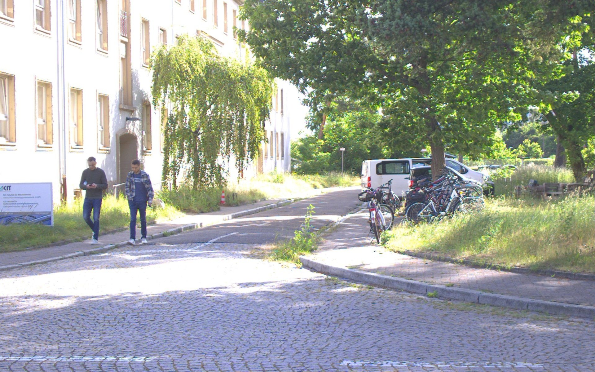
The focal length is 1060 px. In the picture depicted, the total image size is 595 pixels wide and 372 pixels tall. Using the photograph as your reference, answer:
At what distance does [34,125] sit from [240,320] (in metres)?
21.3

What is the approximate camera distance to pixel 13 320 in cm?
1077

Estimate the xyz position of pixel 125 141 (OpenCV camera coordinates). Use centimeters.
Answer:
(-635, -150, 3970)

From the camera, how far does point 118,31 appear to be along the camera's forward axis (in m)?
38.9

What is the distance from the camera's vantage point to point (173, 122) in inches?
1869

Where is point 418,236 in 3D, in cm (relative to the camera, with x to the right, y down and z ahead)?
(234, 104, 2024)

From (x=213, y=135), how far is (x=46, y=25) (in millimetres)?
13484

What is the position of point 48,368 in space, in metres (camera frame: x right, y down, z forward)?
(-1.86, 1.40, 8.01)

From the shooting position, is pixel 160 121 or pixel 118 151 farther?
pixel 160 121

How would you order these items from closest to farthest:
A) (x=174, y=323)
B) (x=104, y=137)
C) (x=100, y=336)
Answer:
(x=100, y=336) < (x=174, y=323) < (x=104, y=137)

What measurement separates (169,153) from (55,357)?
3783cm

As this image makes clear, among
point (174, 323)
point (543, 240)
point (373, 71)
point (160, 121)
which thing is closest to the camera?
point (174, 323)

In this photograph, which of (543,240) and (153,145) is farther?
(153,145)

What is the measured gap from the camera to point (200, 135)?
1706 inches

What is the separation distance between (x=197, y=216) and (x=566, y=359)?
26.3 meters

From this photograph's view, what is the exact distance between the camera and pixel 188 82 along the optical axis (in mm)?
42211

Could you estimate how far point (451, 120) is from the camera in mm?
36161

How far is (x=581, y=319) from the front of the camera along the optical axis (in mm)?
11119

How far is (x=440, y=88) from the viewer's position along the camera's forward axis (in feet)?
107

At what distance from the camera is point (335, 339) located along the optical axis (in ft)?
31.0

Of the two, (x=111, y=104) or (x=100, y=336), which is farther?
(x=111, y=104)

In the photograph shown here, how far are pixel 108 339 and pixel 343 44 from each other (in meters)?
22.6

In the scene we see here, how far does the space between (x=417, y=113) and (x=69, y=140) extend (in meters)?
11.0
